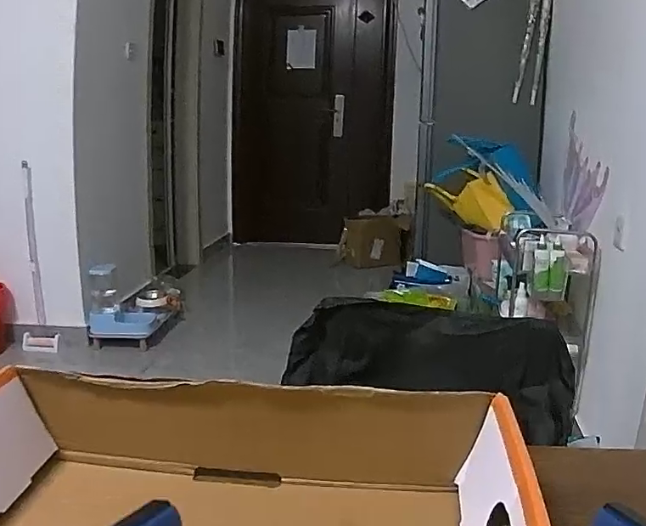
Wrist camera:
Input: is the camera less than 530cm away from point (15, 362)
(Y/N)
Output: Y
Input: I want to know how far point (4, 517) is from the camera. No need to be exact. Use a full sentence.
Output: The camera is separated from point (4, 517) by 33cm.
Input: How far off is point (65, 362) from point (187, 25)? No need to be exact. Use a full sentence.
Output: Going straight from point (187, 25) to point (65, 362) covers 225cm.
